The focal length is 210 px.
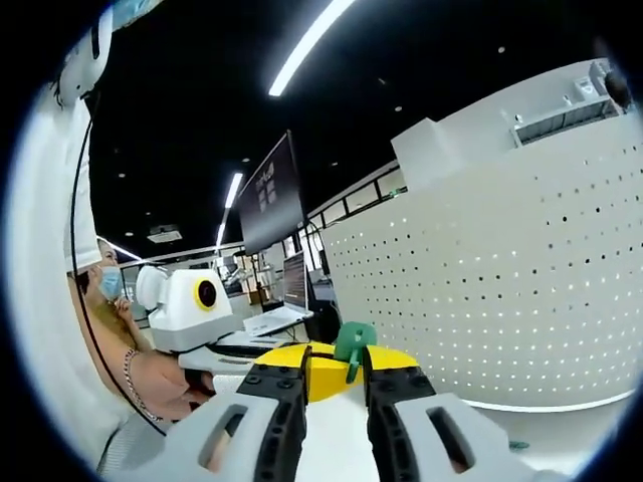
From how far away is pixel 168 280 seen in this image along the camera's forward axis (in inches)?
5.23

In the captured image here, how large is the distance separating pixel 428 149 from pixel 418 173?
0.371 m

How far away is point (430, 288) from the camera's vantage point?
0.294m

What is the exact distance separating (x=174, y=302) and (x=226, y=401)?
0.372 feet

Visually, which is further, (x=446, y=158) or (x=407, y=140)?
(x=407, y=140)

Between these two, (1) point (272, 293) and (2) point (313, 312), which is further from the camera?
(1) point (272, 293)

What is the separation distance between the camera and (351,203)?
4.532 meters

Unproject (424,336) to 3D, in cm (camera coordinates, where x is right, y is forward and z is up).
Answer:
(15.3, 31.1, -15.1)

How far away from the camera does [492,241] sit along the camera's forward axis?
20.7 centimetres

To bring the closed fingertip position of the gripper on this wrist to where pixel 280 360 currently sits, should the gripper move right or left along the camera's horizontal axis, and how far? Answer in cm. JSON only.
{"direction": "left", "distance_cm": 3.4}

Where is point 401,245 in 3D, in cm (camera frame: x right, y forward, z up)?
(10.9, 32.9, 0.2)

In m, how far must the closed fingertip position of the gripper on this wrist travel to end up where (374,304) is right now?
0.289

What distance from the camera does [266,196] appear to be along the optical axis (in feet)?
2.697

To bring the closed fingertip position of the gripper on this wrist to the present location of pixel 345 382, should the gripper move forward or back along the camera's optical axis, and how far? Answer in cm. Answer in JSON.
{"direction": "back", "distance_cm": 2.0}

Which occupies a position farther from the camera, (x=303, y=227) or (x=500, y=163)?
(x=303, y=227)

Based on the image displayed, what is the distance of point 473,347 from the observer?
0.772ft

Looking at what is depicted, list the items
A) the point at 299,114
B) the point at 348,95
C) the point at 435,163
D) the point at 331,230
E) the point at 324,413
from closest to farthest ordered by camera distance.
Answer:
the point at 324,413 < the point at 331,230 < the point at 348,95 < the point at 299,114 < the point at 435,163

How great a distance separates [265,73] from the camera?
1.417 m

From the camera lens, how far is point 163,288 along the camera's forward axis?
0.431 feet

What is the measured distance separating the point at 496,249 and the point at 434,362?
0.710 feet

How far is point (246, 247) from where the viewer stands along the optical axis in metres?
1.071

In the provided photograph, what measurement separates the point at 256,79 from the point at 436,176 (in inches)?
92.56

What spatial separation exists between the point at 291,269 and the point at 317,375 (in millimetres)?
878

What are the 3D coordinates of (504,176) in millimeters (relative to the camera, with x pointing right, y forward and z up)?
(200, 177, 83)

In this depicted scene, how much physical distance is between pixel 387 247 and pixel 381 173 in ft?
12.257

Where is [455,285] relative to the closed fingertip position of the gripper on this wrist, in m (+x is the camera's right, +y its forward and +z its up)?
(0.159, 0.131, 0.001)

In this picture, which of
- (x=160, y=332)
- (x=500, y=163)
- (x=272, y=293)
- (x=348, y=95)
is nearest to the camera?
(x=160, y=332)
